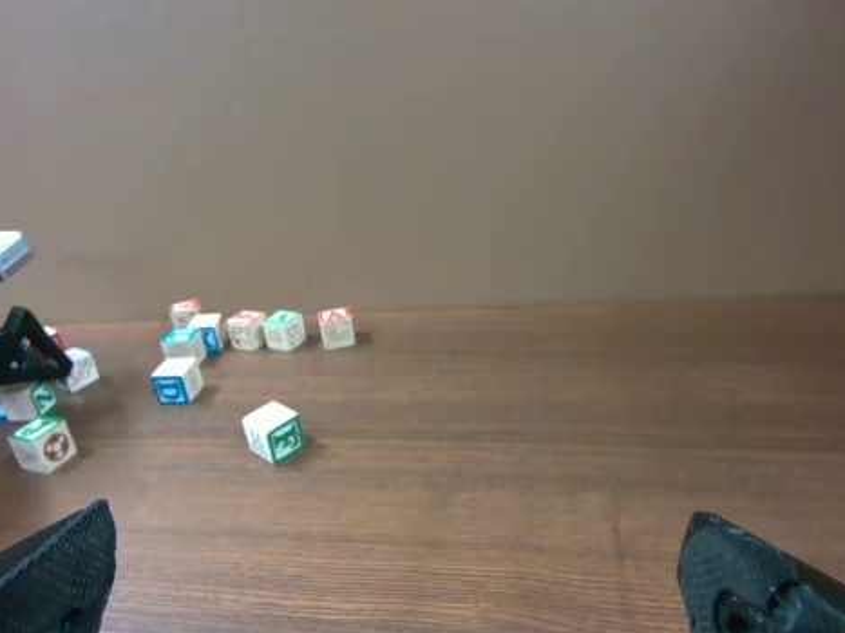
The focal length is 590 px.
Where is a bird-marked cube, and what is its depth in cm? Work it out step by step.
Location: (176, 378)
Endpoints: (152, 381), (201, 381)
Apparent span = 201 - 152 = 49 px
Physical span ≈ 4.0 cm
Depth = focal length × physical span / apparent span = 590 × 4.0 / 49 = 48.2 cm
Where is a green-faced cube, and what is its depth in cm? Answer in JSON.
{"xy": [31, 398], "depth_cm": 50.1}
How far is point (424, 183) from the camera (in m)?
0.59
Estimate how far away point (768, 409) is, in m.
0.43
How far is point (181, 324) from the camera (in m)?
0.63
